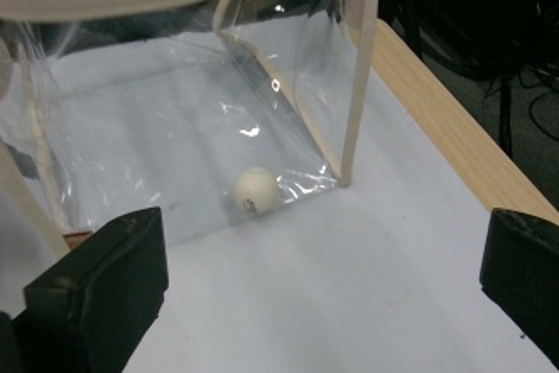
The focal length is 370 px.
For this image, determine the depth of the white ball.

32.6 cm

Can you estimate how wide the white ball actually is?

3.9 cm

